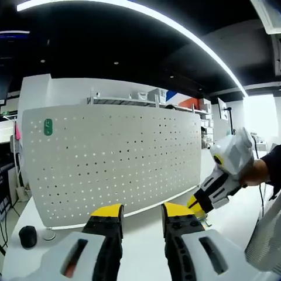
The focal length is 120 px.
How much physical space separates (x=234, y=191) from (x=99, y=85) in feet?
10.525

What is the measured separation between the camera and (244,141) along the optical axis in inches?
5.46

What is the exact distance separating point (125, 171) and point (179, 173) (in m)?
0.243

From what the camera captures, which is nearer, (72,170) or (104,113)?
(72,170)

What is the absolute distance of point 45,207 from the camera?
242mm

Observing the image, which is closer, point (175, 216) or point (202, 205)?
point (175, 216)

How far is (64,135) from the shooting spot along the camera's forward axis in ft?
0.932

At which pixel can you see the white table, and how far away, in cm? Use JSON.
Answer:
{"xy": [146, 231], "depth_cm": 28.9}

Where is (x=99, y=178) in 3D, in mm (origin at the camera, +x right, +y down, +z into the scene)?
(-119, 110, 331)

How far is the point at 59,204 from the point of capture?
266 mm

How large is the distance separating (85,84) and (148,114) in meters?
2.881

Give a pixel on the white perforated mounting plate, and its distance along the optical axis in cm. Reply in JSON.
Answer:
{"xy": [116, 161], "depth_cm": 35.9}

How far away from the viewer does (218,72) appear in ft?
9.438

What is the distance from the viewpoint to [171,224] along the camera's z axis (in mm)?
70

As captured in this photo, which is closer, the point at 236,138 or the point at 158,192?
the point at 236,138

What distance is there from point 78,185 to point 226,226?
45.0 cm

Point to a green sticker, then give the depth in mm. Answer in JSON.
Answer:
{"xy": [47, 126], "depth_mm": 260}

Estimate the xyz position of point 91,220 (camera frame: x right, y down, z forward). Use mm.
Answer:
(-36, 58, 71)

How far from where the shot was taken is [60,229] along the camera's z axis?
25.4 cm

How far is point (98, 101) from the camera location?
7.707 feet
